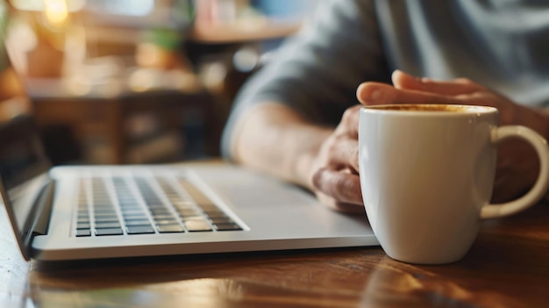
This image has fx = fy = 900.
### Straight-line distance, the coffee foam @ 431,108 to the laptop keyboard @ 146,208?
A) 15.7in
B) 26.2in
C) 5.6in
D) 9.4in
D

### What's the physical length of the coffee foam @ 431,108?
A) 3.3in
B) 35.0in
C) 16.0in
D) 7.3in
A

### Estimate the camera's range to the coffee foam @ 431,108.
A) 48.9in
B) 24.3in
C) 6.0in
D) 12.1in
B

